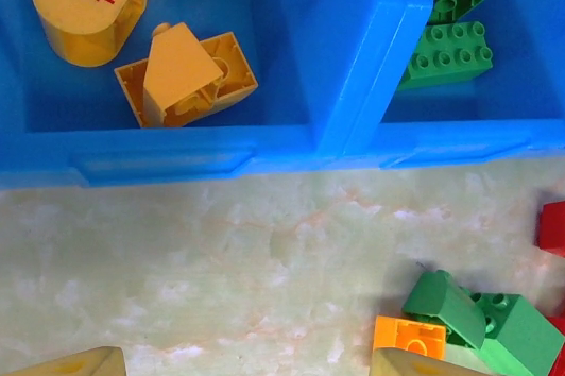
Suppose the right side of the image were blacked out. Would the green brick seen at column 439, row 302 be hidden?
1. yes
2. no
1
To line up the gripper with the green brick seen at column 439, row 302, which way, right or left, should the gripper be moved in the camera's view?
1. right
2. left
1
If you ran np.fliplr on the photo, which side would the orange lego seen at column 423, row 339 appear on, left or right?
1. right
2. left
2
